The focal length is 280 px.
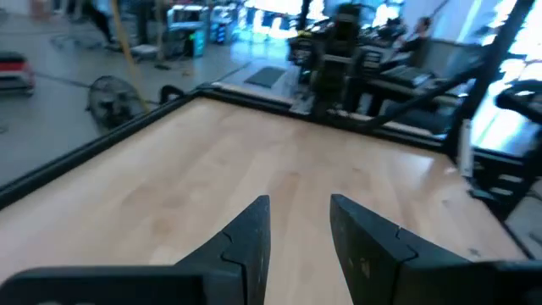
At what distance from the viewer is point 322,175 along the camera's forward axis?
0.538 metres

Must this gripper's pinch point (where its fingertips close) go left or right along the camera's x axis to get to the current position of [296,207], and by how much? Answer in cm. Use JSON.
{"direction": "right", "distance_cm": 2.8}

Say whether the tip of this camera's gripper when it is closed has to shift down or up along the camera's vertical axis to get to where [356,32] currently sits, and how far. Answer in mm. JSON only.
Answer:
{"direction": "up", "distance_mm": 268}

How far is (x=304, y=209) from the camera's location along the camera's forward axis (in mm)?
438

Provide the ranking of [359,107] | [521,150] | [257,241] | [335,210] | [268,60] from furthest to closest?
1. [268,60]
2. [359,107]
3. [521,150]
4. [335,210]
5. [257,241]

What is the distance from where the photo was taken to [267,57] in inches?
208.48

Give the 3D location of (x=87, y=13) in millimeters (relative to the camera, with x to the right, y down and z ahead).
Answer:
(-3000, -2287, 4387)

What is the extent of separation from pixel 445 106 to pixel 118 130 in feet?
3.335

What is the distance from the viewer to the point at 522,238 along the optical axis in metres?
0.457

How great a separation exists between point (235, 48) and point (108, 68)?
8.154 ft

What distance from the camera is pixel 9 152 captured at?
1830 mm

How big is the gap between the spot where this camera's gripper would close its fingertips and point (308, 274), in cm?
25.7

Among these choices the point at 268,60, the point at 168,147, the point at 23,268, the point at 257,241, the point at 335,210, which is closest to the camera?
the point at 257,241

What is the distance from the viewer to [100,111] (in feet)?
5.695

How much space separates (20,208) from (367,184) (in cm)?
54.1

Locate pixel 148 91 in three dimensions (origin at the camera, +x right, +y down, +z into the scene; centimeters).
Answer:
(-143.2, -74.0, 314.0)

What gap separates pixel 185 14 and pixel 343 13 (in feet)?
16.285

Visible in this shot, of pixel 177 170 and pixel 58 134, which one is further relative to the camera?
pixel 58 134

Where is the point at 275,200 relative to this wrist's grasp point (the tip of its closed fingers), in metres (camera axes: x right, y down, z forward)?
(-0.006, 0.054, 0.338)

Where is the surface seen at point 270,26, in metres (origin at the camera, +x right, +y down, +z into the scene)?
(-0.048, -2.379, 5.052)

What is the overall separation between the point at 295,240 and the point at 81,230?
270mm

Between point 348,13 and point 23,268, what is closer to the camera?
point 23,268

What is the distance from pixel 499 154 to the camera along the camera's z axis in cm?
72.8

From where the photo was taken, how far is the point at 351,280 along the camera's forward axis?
86mm

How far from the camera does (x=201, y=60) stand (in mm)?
4853

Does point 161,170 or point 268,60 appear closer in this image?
point 161,170

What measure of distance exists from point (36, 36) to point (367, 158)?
5904 mm
